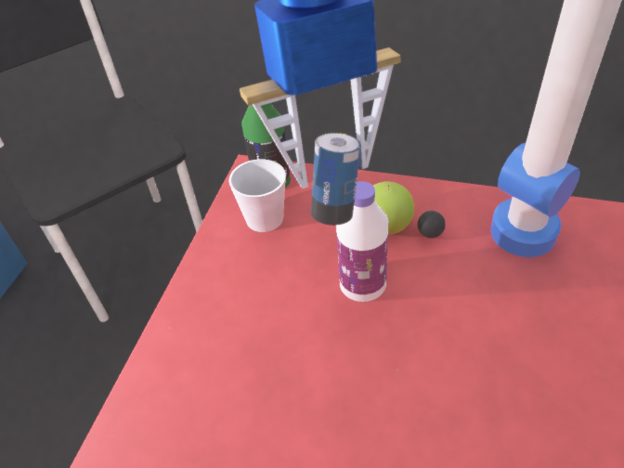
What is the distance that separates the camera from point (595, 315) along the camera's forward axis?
0.737 meters

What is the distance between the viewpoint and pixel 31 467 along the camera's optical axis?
1580 millimetres

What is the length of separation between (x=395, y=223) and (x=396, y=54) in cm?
43.6

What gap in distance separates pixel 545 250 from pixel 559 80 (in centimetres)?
25.6

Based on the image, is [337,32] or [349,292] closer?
[337,32]

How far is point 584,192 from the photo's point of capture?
6.961 feet

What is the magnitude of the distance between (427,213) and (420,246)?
0.049 metres

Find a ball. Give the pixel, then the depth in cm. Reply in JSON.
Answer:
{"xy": [431, 224], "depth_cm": 81.9}

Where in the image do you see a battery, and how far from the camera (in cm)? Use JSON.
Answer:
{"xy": [334, 178], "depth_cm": 42.3}

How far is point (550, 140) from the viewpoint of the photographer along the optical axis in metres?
0.688

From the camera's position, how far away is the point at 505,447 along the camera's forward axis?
2.076 feet

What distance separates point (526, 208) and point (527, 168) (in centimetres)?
6.3

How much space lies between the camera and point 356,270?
0.735 meters

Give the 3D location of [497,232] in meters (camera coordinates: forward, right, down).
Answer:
(0.815, 0.259, -0.002)

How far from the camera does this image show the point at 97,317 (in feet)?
6.231

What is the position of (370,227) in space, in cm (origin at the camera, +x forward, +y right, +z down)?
(68.9, 6.8, -0.7)

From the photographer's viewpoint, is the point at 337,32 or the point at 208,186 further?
the point at 208,186

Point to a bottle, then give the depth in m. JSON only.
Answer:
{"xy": [363, 248], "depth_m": 0.702}

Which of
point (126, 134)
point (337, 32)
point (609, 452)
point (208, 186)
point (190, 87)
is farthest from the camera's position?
point (190, 87)

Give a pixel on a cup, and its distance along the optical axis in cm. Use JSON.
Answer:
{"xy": [260, 182], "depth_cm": 88.6}

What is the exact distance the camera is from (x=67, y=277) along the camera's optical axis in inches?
79.63
